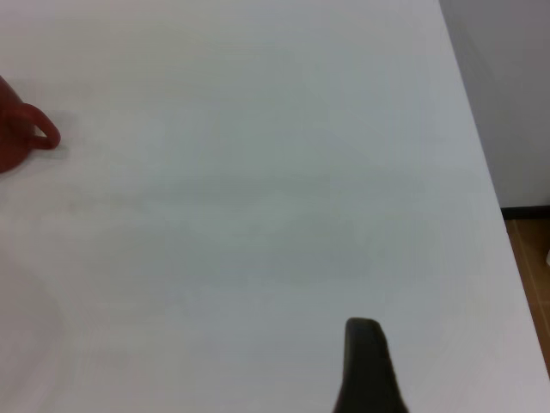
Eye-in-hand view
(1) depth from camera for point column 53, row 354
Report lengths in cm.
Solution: 45.4 cm
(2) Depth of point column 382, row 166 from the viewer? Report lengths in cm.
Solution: 55.7 cm
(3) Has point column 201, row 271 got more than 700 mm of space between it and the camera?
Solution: no
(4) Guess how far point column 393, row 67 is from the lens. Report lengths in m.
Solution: 0.630 m
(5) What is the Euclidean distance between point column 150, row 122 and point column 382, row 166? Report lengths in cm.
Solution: 25.9 cm
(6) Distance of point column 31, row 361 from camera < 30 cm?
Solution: no
